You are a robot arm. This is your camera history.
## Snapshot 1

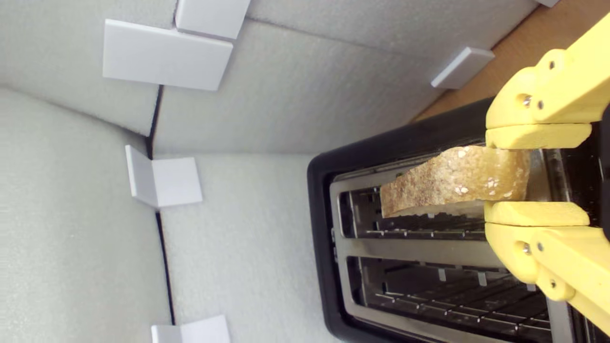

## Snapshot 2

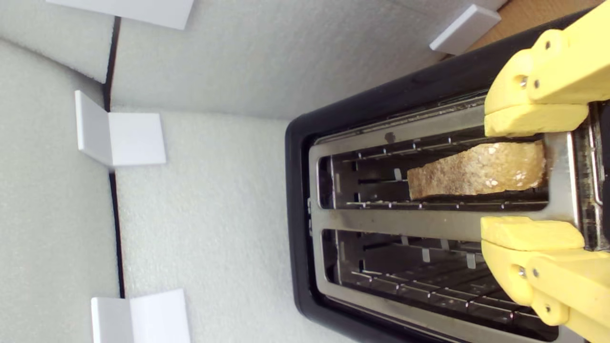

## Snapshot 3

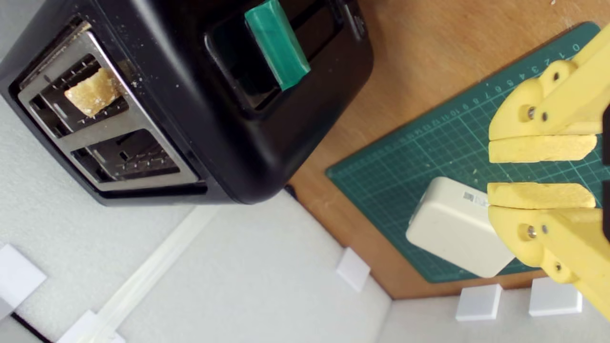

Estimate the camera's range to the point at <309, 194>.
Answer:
Close to 777 millimeters.
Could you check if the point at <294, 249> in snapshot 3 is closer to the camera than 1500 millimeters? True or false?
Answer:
true
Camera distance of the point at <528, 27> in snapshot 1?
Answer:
About 526 millimeters from the camera.
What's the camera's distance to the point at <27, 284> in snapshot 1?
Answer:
Approximately 286 millimeters.
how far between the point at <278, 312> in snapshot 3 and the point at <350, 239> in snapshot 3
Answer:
They're about 231 millimeters apart.
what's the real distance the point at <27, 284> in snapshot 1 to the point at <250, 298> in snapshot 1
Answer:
Looks like 275 millimeters.
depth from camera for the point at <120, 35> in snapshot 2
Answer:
The point at <120, 35> in snapshot 2 sits about 383 millimeters away.
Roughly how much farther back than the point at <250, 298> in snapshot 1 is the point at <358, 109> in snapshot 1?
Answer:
Approximately 98 millimeters.
